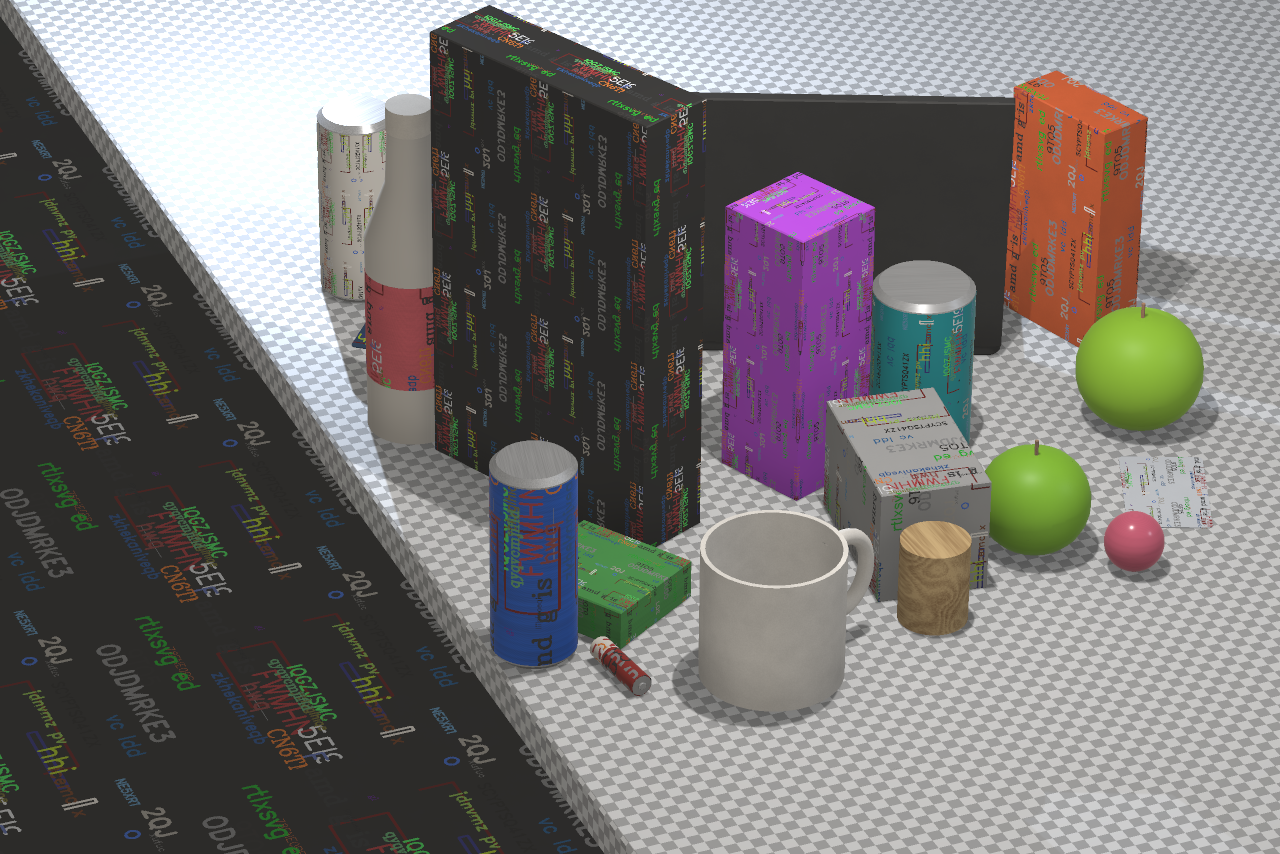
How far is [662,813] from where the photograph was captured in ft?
10.27

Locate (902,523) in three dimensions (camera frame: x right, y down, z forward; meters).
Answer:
(0.160, 0.059, 3.302)

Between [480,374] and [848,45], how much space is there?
669 mm

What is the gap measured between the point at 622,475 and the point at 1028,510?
0.25 metres

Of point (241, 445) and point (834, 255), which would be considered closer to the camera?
point (834, 255)

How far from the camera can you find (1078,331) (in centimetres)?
359.4

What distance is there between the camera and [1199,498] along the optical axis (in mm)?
3434

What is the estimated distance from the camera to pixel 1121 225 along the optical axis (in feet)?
11.66

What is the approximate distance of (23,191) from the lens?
17.460 ft

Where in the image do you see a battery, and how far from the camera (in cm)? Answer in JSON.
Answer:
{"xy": [620, 666], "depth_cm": 324.0}

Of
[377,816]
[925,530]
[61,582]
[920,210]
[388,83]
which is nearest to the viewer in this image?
[925,530]

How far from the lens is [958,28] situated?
4010 millimetres

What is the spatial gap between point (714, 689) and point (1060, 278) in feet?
1.63

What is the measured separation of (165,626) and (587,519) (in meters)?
1.31

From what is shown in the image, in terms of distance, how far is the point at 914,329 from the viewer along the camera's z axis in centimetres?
340.6

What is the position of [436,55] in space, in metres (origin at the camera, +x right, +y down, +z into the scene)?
(-0.125, -0.229, 3.331)

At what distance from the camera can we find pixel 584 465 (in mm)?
3379

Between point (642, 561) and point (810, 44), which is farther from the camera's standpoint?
point (810, 44)
